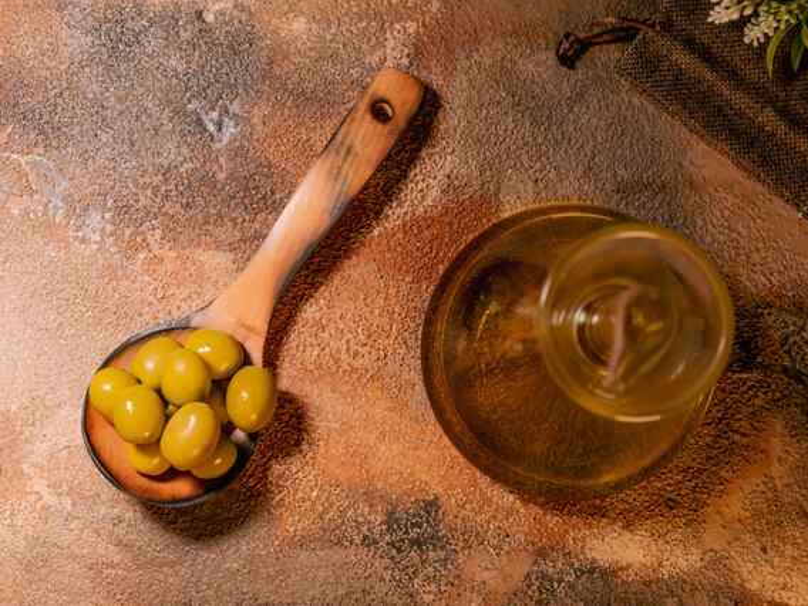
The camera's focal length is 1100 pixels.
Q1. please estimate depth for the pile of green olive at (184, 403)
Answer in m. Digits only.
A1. 0.376

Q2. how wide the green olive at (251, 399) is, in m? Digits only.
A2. 0.017

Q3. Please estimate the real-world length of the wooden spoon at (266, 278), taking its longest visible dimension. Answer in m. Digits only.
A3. 0.185

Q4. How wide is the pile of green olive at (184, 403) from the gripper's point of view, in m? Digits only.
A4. 0.061

